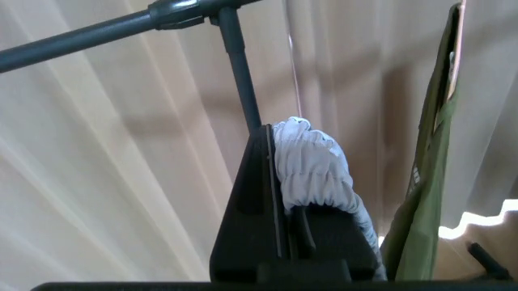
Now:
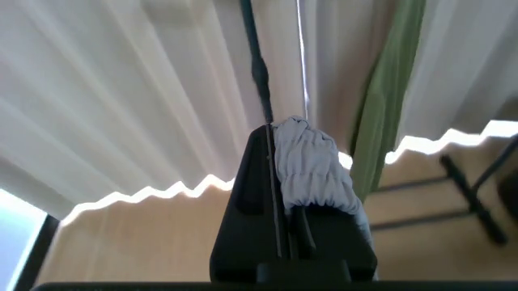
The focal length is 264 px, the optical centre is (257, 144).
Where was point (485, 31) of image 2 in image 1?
[490, 117]
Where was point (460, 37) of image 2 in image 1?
[468, 124]
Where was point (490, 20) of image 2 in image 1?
[493, 107]
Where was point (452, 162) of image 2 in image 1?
[482, 250]
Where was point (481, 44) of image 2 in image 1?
[489, 130]
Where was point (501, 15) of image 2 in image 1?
[503, 102]
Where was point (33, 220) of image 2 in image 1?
out of view
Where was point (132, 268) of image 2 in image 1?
out of view
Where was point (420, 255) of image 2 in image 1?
out of view
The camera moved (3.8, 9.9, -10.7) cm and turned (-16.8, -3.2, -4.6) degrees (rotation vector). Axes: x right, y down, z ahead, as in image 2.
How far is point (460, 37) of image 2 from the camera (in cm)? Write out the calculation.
In image 1: (468, 124)
Lens distortion: small
Without the rotation = (468, 124) rotated by (16.8, 3.2, 4.6) degrees = (512, 59)
Disparity in x = 512 - 460 = 52 px
Pixels from centre = 512 - 257 = 255 px
Depth = (focal length * move right - pixels from centre * move ahead) / disparity = (264 * 3.8 - 255 * (-10.7)) / 52 = (1003.2 - (-2728.5)) / 52 = 3731.7 / 52 = 71.8 cm
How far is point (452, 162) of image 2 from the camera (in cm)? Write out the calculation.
In image 1: (482, 250)
Lens distortion: small
Without the rotation = (482, 250) rotated by (16.8, 3.2, 4.6) degrees = (483, 188)
Disparity in x = 483 - 452 = 31 px
Pixels from centre = 483 - 257 = 226 px
Depth = (focal length * move right - pixels from centre * move ahead) / disparity = (264 * 3.8 - 226 * (-10.7)) / 31 = (1003.2 - (-2418.2)) / 31 = 3421.4 / 31 = 110.4 cm
